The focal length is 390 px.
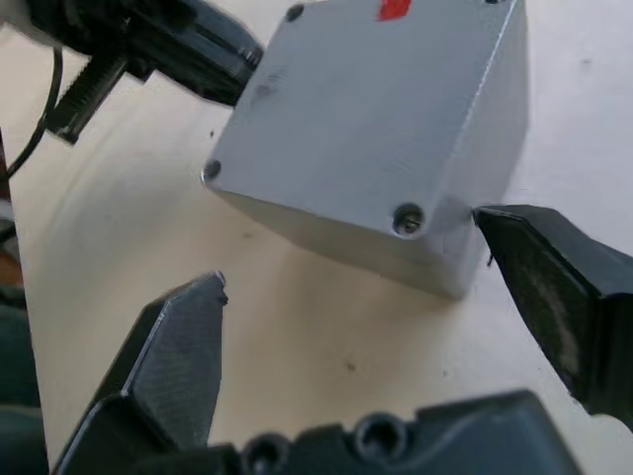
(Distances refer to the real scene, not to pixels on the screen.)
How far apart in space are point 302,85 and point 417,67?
37 mm

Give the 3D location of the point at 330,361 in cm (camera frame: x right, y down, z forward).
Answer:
(0.6, 4.8, 14.4)

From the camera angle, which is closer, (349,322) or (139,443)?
(139,443)

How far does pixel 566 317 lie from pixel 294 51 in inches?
4.24

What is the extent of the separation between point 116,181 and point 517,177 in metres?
0.252

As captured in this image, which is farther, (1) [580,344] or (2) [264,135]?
(2) [264,135]

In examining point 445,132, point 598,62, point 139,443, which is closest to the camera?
point 139,443

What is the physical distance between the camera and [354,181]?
0.095m

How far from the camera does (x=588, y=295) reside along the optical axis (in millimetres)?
62

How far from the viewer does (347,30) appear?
4.69 inches

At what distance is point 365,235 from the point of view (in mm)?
97

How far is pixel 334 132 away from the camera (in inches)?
4.10

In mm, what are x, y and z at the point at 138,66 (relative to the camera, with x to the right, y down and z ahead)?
(-73, -69, 158)

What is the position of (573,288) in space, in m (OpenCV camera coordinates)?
(0.044, 0.009, 0.065)

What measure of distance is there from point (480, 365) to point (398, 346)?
27 millimetres

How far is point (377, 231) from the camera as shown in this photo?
0.293 ft

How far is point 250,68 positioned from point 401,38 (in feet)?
0.200

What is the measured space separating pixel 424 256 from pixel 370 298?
48mm

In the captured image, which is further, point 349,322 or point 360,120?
point 349,322

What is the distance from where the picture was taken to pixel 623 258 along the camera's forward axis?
0.066 meters

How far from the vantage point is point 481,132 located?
103mm

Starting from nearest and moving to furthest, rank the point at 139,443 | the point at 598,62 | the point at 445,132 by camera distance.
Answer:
1. the point at 139,443
2. the point at 445,132
3. the point at 598,62

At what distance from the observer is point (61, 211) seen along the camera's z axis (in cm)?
28.6
